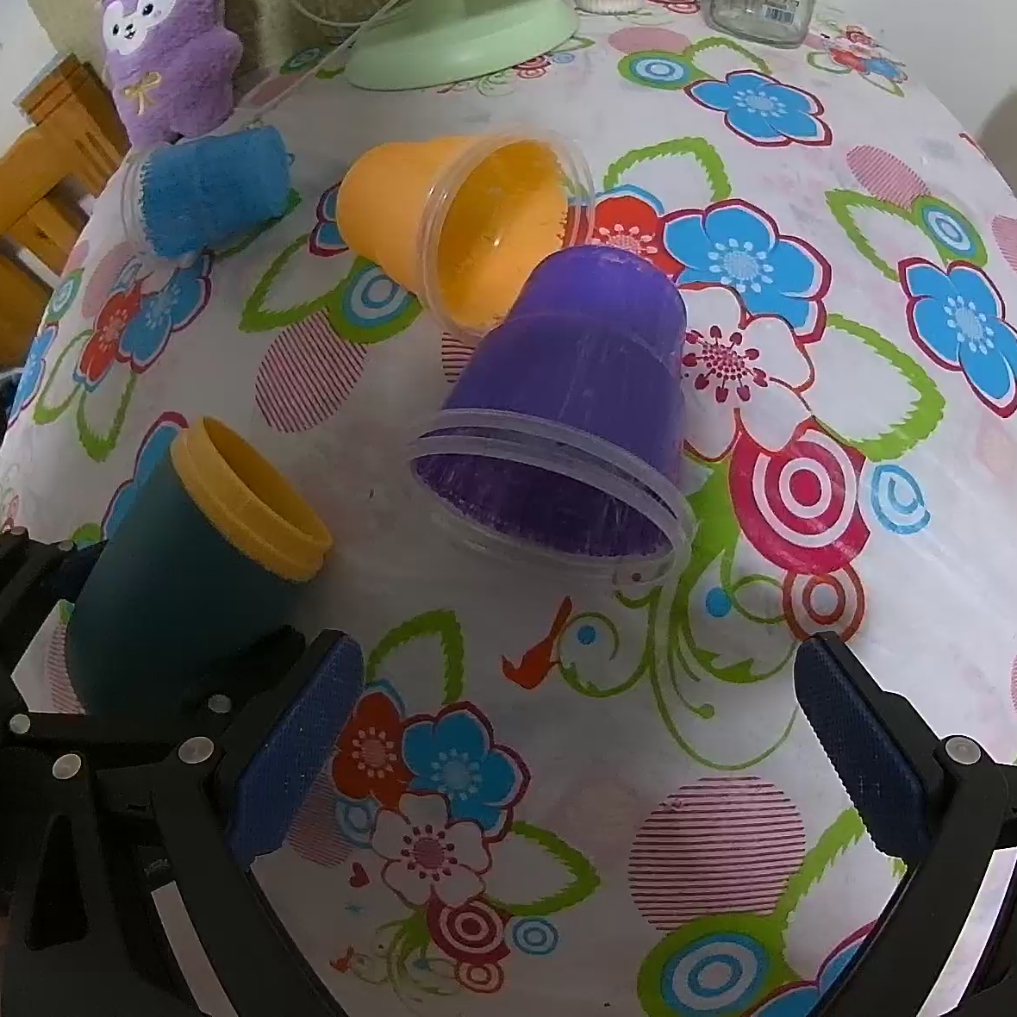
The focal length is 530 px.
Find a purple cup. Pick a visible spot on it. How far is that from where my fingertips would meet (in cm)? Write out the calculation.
Where the fingertips would meet: at (581, 633), depth ≈ 12.9 cm
Purple cup: at (570, 396), depth ≈ 10.8 cm
Forward = object depth − fingertip depth = 10.8 − 12.9 = -2.1 cm
Right of the fingertips ≈ -0.3 cm
Down from the fingertips ≈ -5.5 cm
Total distance = √(forward² + right² + down²) = √((-2.1)² + (-0.3)² + (-5.5)²) = 5.9 cm
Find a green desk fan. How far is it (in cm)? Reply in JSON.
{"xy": [474, 42], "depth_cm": 25.2}
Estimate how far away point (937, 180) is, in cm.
22.0
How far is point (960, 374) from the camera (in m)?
0.18
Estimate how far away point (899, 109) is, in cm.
24.4
